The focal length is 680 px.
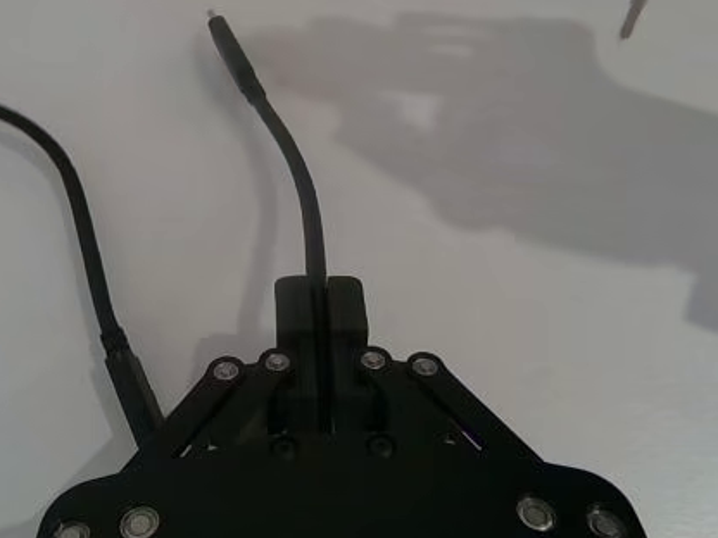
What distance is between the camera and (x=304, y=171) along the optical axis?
21.0 cm

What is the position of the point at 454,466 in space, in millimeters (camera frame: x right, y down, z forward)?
(15, 31, 112)

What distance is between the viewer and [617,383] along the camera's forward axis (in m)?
0.20

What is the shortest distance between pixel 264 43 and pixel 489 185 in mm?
104

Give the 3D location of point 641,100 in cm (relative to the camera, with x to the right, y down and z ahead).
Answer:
(10.8, -6.5, 26.9)

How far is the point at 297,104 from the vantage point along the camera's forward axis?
0.812ft

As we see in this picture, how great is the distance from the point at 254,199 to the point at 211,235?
0.067ft

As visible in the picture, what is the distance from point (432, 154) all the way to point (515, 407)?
0.311 ft

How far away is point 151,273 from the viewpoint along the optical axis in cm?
20.1

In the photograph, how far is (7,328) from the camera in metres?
0.18

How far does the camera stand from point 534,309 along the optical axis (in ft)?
0.69

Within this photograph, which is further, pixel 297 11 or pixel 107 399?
pixel 297 11

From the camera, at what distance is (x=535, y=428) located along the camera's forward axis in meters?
0.19

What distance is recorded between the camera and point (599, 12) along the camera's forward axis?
298mm

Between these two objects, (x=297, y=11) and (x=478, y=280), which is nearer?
(x=478, y=280)

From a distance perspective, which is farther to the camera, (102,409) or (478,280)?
(478,280)

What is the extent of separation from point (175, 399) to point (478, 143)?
0.455 feet
